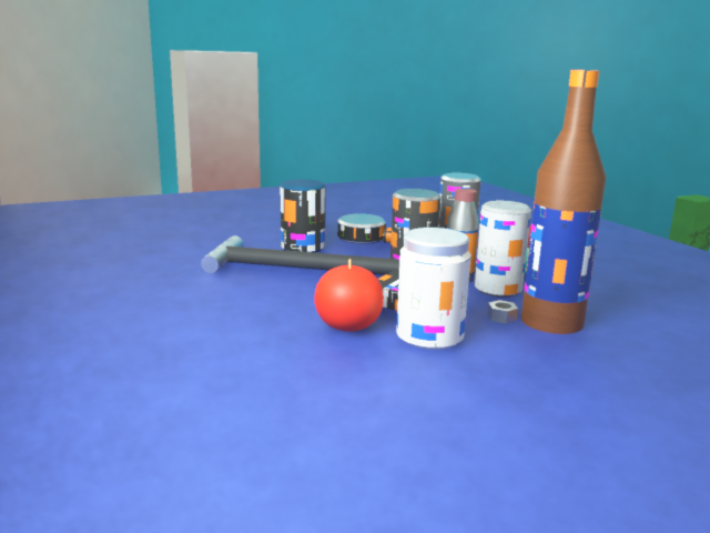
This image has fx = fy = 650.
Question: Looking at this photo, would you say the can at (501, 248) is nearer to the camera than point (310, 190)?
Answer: yes

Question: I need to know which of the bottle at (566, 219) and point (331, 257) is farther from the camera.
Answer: point (331, 257)

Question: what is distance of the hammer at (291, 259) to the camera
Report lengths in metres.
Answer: 0.967

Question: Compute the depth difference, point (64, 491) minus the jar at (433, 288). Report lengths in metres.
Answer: -0.215

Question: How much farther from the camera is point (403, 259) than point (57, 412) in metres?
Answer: 0.129

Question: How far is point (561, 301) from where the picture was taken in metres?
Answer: 0.760

